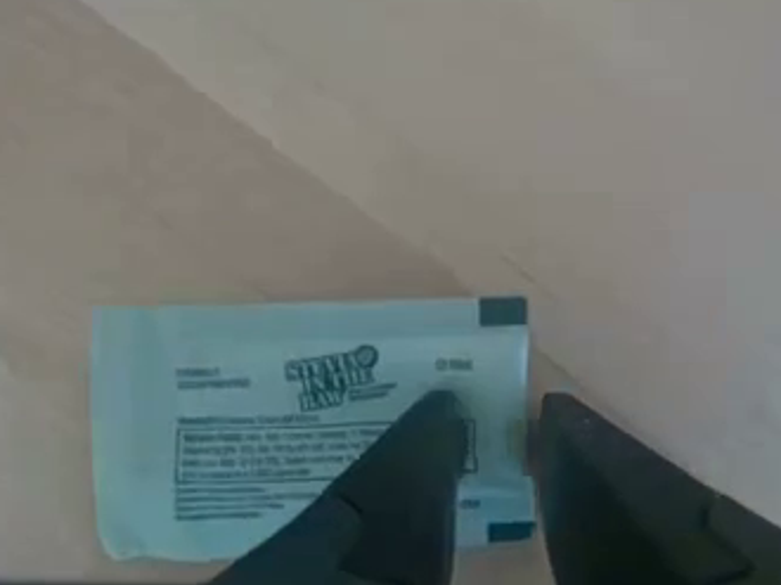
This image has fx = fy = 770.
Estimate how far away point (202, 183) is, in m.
0.10
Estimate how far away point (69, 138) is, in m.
0.10
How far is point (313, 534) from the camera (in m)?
0.07
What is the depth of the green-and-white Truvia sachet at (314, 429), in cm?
10.5
